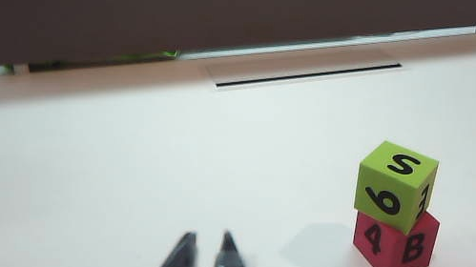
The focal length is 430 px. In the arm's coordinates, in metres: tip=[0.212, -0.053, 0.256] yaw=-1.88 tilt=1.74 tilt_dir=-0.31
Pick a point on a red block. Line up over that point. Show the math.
Red block: at (395, 245)
Spot straight below the gripper: below the picture
Offset right in the picture ≈ 0.128 m
Offset up in the picture ≈ 0.225 m
Picture right, in the arm's axes = (cos(yaw), sin(yaw)) = (cos(-1.88), sin(-1.88)) = (-0.304, -0.953)
Picture up, in the arm's axes = (-sin(yaw), cos(yaw)) = (0.953, -0.304)
Move = offset right × picture right + offset up × picture up = 0.128 × (-0.304, -0.953) + 0.225 × (0.953, -0.304) = (0.176, -0.190) m
New position = tip + move = (0.212, -0.053) + (0.176, -0.190) = (0.388, -0.243) m
Length of the move = √(0.176² + (-0.190)²) = 0.259 m
Already lined up (within 0.02 m)? 0.259 ≥ 0.02, so no
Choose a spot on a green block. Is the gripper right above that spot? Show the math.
Green block: at (395, 185)
Spot straight below the gripper: below the picture
Offset right in the picture ≈ 0.125 m
Offset up in the picture ≈ 0.233 m
Picture right, in the arm's axes = (cos(yaw), sin(yaw)) = (cos(-1.88), sin(-1.88)) = (-0.304, -0.953)
Picture up, in the arm's axes = (-sin(yaw), cos(yaw)) = (0.953, -0.304)
Move = offset right × picture right + offset up × picture up = 0.125 × (-0.304, -0.953) + 0.233 × (0.953, -0.304) = (0.184, -0.190) m
New position = tip + move = (0.212, -0.053) + (0.184, -0.190) = (0.396, -0.243) m
Length of the move = √(0.184² + (-0.190)²) = 0.264 m
Lined up (within 0.02 m)? 0.264 ≥ 0.02, so no
